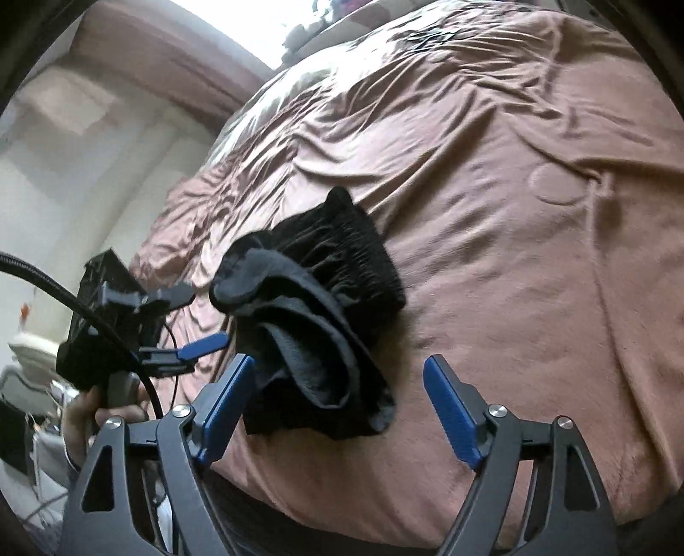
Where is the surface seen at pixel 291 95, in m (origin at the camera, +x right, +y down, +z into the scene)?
(-0.160, -0.664, 0.747)

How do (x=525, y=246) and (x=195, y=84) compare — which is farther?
(x=195, y=84)

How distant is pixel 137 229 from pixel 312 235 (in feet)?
4.15

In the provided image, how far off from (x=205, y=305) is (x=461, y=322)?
0.48 meters

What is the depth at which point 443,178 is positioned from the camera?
23.2 centimetres

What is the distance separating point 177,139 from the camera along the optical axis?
1.30 m

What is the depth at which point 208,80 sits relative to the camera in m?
1.08

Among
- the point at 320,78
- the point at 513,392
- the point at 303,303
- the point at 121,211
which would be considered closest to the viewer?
the point at 513,392

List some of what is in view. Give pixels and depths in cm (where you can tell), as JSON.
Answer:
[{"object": "pants", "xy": [312, 325], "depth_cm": 18.7}, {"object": "bedspread", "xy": [513, 193], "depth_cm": 16.8}, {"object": "pale wall", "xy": [107, 150]}]

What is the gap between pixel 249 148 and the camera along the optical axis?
82.5 cm

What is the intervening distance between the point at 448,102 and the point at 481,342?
32.7 cm

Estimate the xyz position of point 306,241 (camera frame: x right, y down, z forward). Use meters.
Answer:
(-0.028, -0.042, 0.240)

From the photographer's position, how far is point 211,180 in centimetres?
88.8

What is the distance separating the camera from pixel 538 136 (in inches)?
6.44

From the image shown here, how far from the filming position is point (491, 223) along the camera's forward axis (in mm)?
177

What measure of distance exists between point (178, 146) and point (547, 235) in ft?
6.00

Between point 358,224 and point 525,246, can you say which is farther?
point 358,224

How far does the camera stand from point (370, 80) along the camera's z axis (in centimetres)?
39.4
